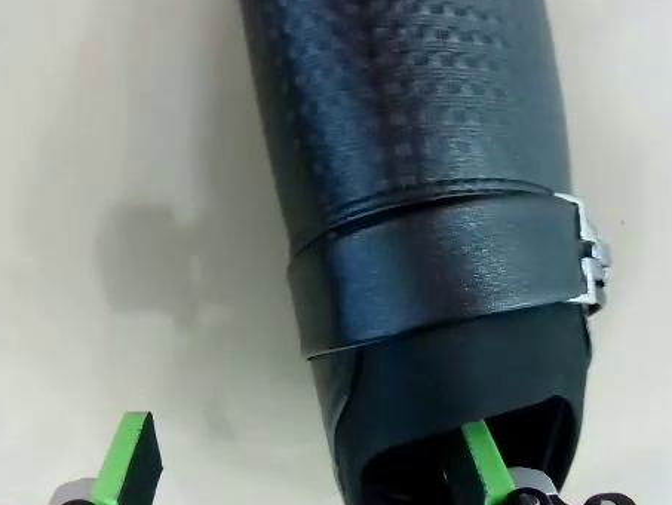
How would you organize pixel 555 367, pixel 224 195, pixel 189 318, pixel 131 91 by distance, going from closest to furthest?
pixel 555 367 → pixel 131 91 → pixel 224 195 → pixel 189 318

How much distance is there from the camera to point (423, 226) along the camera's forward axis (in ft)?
0.33

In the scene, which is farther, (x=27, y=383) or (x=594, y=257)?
(x=27, y=383)

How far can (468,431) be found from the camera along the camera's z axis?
113 millimetres

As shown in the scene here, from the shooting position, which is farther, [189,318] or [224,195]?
[189,318]

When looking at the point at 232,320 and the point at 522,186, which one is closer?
the point at 522,186

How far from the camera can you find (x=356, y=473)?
0.12m

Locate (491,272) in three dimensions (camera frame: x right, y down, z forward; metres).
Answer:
(0.029, 0.004, 0.098)

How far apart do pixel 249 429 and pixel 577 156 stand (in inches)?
6.92

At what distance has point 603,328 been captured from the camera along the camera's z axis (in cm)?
23.0

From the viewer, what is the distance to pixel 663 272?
220 mm

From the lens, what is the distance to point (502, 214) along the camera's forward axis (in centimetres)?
10.0

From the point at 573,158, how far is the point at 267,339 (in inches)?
5.31

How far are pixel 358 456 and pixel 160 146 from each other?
0.11m

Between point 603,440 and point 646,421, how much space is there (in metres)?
0.03

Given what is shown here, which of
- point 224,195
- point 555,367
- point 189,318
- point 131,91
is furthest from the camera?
point 189,318

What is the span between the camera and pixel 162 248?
0.18 metres

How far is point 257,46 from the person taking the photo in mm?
121

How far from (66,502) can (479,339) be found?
88 millimetres

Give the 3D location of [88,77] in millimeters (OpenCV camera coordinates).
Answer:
(-76, -55, 149)

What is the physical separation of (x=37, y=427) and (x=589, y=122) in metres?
0.26

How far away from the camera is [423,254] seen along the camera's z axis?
0.324 feet

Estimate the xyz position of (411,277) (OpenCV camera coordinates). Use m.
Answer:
(0.014, 0.004, 0.099)
